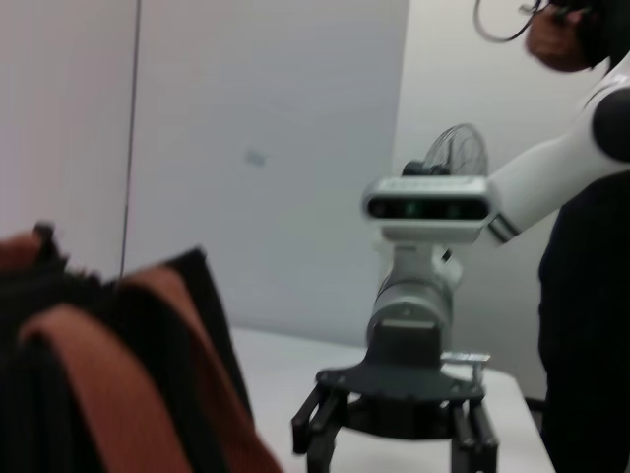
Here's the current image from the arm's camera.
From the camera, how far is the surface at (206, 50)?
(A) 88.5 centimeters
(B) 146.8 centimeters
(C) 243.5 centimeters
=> A
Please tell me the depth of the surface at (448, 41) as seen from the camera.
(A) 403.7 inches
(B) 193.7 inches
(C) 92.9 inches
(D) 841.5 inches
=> C
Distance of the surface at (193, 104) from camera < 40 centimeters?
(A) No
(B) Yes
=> A
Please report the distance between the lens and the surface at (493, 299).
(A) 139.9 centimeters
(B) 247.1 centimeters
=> B
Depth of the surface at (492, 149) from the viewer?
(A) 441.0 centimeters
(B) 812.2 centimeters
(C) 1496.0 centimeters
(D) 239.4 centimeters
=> D
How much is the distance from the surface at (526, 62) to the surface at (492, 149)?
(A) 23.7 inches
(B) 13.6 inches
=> B
